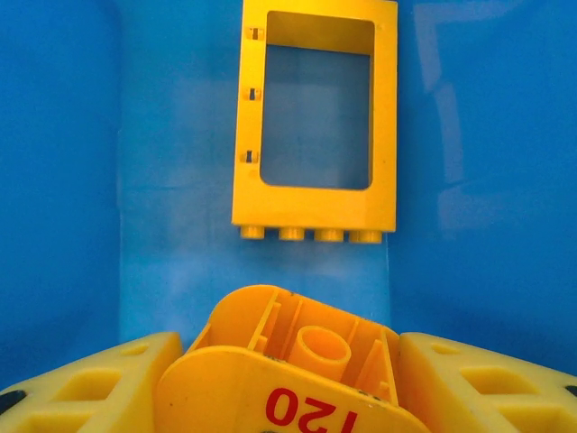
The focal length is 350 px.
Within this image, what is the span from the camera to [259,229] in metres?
0.135

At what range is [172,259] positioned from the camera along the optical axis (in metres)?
0.161

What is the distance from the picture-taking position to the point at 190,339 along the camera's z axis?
15.8cm

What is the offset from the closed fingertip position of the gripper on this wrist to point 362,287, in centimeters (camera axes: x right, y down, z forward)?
(3.4, -0.2, 7.3)

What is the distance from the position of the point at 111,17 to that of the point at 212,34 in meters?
0.044

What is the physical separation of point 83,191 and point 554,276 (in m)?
0.148

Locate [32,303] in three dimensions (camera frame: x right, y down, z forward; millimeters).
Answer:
(-73, 25, 99)

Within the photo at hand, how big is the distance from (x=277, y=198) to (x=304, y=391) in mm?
82

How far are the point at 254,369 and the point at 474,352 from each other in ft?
0.159

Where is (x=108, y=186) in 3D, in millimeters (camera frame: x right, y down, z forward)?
(-77, -13, 149)

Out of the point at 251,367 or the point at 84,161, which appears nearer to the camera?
the point at 251,367

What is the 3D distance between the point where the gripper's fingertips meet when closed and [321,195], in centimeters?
6.1

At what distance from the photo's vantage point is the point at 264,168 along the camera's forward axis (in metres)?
0.168

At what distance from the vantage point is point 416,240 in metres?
0.145

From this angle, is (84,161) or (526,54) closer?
(526,54)

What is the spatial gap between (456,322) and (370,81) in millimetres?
102

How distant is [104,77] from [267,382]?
14.5 centimetres

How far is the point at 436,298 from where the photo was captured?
0.130 m

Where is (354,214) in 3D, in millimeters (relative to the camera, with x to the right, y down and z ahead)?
(25, -1, 135)

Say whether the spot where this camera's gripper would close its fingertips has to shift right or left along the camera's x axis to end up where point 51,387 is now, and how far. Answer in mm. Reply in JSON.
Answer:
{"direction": "left", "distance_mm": 46}

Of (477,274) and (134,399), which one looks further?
(477,274)

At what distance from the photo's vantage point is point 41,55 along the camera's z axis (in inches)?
4.35

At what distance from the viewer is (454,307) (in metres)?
0.118

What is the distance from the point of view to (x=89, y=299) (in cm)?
13.0

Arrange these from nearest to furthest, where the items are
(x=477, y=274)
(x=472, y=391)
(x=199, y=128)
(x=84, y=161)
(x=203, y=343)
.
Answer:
(x=472, y=391) < (x=203, y=343) < (x=477, y=274) < (x=84, y=161) < (x=199, y=128)

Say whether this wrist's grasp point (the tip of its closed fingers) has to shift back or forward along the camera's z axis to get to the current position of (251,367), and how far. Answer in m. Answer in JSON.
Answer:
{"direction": "back", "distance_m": 0.032}

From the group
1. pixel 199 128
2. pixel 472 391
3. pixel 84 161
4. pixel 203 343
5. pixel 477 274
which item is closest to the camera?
pixel 472 391
